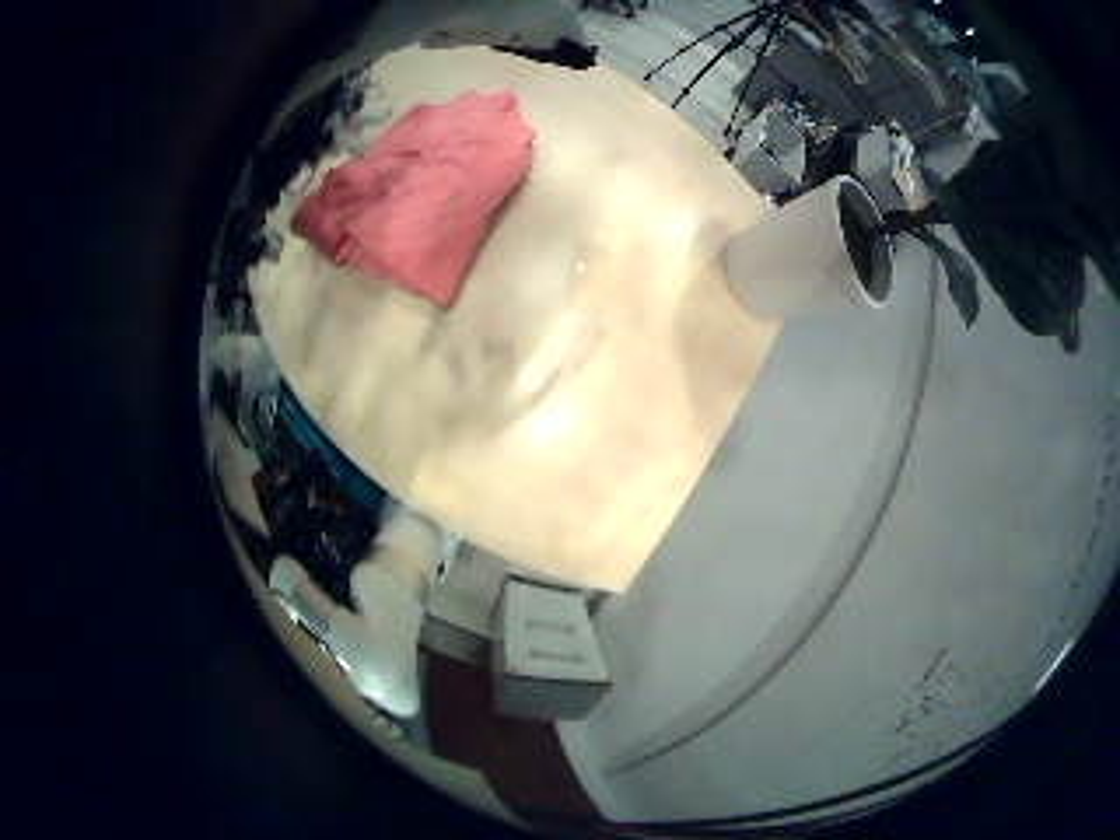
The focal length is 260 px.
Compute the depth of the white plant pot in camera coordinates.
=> around 288 mm
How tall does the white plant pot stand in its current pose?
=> around 211 mm
